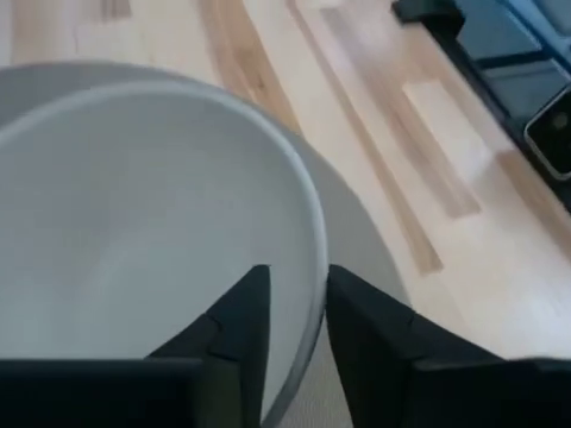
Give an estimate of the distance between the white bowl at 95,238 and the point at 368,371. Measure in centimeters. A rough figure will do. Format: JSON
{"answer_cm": 12}
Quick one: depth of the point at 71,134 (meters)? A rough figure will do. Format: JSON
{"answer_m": 0.13}
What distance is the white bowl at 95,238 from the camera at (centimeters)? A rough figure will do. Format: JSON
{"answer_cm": 15}
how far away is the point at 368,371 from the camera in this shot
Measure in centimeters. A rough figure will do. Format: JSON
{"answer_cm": 7}
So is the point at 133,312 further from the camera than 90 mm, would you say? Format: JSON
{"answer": true}
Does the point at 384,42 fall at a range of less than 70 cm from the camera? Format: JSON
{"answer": true}
